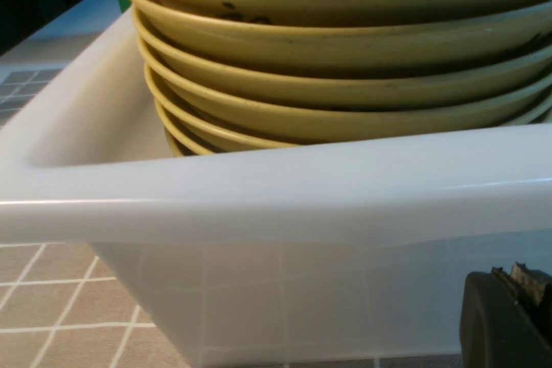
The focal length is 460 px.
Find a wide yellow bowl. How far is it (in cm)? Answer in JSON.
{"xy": [391, 51], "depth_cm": 14.5}
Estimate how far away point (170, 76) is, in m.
0.17
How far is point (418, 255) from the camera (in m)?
0.18
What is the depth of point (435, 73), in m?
0.15
